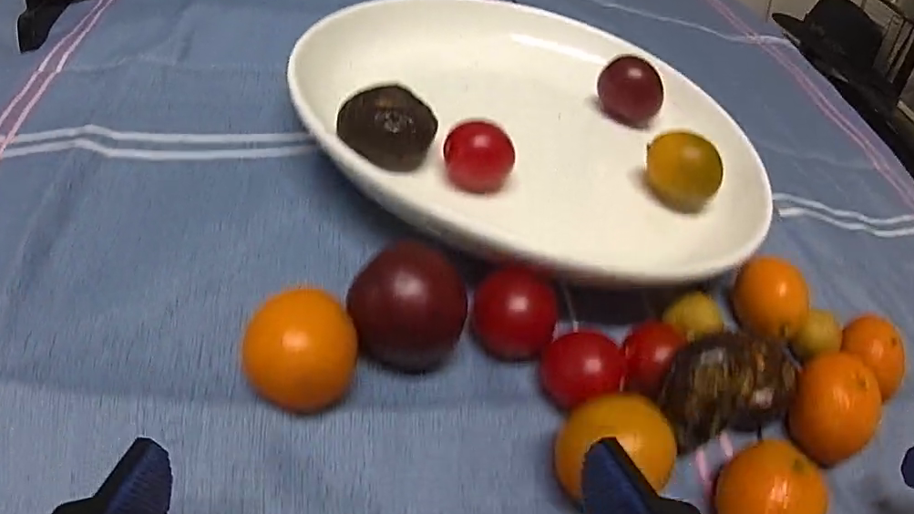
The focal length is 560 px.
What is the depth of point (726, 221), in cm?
23.8
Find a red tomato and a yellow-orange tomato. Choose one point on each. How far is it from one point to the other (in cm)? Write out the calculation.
Red tomato: at (517, 311), depth ≈ 18.4 cm
Yellow-orange tomato: at (299, 348), depth ≈ 16.0 cm
Offset across the image ≈ 7.0 cm
Depth offset = 18.4 - 16.0 = 2.4 cm
Total distance = √(offset across the image² + depth offset²) = √(7.0² + 2.4²) = 7.4 cm
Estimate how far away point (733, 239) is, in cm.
21.7
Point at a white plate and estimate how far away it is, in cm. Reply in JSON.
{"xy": [577, 212], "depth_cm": 24.4}
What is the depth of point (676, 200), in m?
0.24
